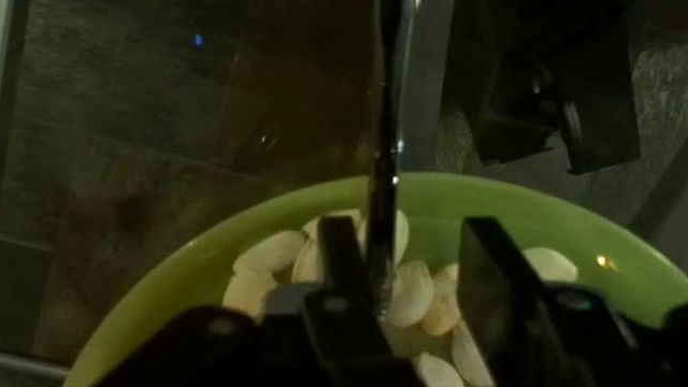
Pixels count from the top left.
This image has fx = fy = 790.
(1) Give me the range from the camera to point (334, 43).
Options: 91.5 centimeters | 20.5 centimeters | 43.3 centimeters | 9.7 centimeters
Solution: 91.5 centimeters
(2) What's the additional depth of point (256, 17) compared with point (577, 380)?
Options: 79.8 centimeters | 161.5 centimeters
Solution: 79.8 centimeters
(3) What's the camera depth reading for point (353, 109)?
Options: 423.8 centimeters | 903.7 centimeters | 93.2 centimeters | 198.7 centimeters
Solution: 93.2 centimeters
